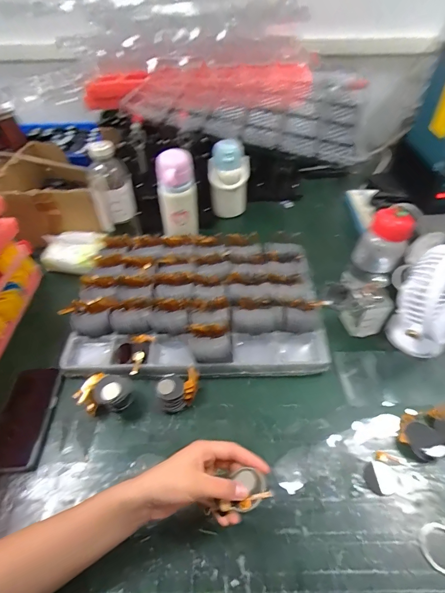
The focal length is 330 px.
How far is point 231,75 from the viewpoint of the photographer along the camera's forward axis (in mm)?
722

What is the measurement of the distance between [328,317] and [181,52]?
0.607m

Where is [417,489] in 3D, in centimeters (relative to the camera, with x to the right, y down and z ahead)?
(26.0, 25.8, 43.5)

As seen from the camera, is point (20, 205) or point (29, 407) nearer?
point (29, 407)

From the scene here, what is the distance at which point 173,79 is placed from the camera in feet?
2.260

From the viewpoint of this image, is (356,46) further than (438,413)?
Yes

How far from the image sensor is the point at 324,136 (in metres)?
0.622

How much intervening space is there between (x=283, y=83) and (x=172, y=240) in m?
0.413

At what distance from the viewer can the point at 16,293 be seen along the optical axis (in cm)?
62.5

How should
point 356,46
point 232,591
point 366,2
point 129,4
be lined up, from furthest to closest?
point 366,2 → point 356,46 → point 129,4 → point 232,591

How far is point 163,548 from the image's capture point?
39.8 cm

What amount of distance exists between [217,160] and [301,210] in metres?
0.296

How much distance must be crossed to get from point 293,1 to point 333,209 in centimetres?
48.9

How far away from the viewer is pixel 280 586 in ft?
1.221

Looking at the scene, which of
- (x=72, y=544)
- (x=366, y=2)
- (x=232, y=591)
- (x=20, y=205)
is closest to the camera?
(x=72, y=544)

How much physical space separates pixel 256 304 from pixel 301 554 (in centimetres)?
36.1

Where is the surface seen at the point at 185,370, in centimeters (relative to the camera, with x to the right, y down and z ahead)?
(-6.1, 12.2, 53.7)

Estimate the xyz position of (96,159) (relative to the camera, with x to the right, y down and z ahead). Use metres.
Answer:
(-0.251, -0.275, 0.652)

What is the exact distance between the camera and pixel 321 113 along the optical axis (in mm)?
664

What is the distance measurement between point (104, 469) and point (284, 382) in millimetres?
300

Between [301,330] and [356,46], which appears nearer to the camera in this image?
[301,330]

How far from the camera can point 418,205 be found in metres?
0.657

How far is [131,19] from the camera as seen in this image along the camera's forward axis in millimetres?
650
